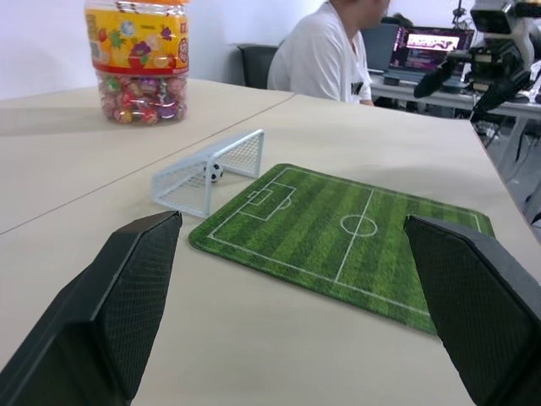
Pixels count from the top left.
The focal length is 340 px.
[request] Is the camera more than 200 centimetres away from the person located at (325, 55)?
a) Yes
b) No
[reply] b) No
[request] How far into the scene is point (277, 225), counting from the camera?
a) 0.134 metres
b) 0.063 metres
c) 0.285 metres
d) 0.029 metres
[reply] c) 0.285 metres
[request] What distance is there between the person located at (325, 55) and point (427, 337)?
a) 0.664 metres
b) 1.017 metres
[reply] b) 1.017 metres
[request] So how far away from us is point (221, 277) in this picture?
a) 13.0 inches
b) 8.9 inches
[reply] b) 8.9 inches
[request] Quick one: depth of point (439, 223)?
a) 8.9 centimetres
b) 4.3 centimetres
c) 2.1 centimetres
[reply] a) 8.9 centimetres
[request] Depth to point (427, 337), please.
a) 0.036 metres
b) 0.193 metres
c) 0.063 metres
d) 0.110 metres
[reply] b) 0.193 metres
